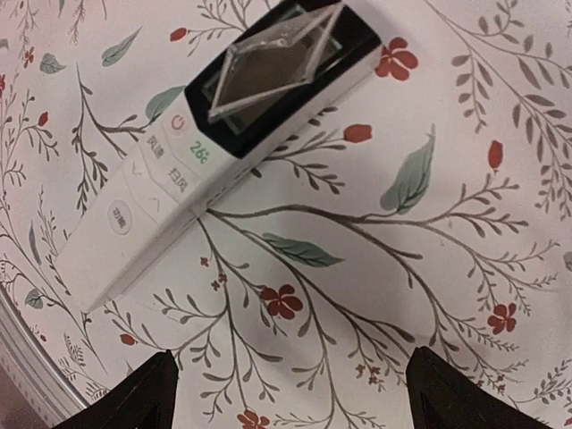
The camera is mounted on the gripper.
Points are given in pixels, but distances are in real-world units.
Tell me the distance between the point at (340, 72) and the point at (297, 145). -> about 0.034 metres
Work out how far the point at (161, 412) is from the camera's viewpoint. -> about 0.078 metres
For my depth test, please say which of the point at (340, 72) and the point at (291, 159) is the farther object. -> the point at (291, 159)
